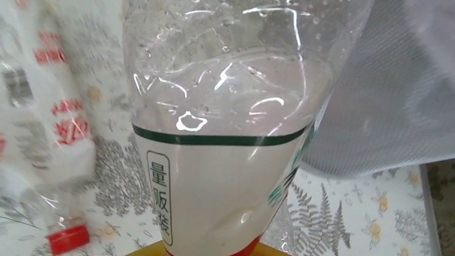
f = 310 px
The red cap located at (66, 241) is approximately 0.6 inches in width.
